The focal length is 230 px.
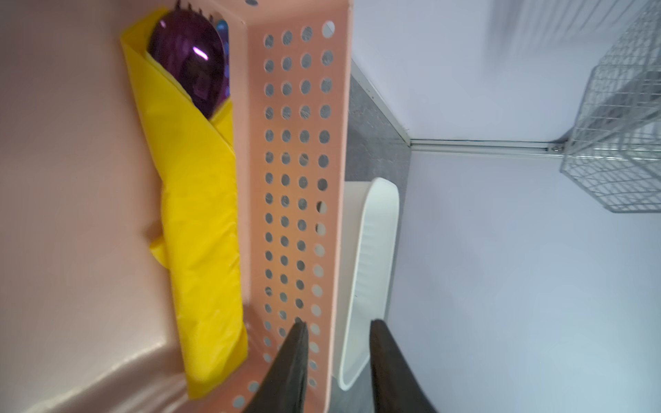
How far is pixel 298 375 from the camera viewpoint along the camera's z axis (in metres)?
0.07

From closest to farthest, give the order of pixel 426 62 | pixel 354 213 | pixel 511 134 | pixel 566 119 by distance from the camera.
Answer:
1. pixel 354 213
2. pixel 426 62
3. pixel 566 119
4. pixel 511 134

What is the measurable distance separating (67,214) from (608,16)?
0.46m

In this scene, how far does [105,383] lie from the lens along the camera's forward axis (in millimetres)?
121

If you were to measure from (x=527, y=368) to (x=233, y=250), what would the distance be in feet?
2.88

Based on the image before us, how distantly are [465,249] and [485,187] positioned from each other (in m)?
0.18

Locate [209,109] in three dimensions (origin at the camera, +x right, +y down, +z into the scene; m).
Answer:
(-0.072, -0.050, 0.133)

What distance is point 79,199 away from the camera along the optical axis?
0.10 metres

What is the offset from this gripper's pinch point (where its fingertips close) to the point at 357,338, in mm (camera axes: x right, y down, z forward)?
(36, 146, 267)

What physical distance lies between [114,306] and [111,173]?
0.06 meters

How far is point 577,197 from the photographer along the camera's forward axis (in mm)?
597

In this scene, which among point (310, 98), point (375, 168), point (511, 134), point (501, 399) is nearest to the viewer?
point (310, 98)

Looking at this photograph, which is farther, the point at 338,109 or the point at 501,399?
the point at 501,399

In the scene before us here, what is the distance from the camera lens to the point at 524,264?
25.49 inches

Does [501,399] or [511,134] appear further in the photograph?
[501,399]

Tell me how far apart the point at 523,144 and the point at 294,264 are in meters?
0.75

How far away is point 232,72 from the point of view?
0.516ft

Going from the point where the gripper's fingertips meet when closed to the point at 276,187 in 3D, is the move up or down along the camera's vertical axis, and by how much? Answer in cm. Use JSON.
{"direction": "up", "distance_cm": 6.1}

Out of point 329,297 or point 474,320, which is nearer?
point 329,297

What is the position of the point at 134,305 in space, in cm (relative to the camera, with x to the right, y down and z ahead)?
(-11.1, 5.3, 12.8)

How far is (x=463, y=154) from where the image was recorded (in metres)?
0.71

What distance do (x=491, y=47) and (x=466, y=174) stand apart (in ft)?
1.54

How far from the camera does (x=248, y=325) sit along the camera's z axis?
20.3 centimetres

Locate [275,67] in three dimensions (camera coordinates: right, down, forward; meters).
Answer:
(-0.039, -0.084, 0.153)

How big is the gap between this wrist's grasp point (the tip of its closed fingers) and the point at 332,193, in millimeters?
80

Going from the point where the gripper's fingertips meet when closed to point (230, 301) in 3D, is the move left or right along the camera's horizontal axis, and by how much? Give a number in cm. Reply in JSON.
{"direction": "left", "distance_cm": 7.1}

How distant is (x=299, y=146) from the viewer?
0.15 m
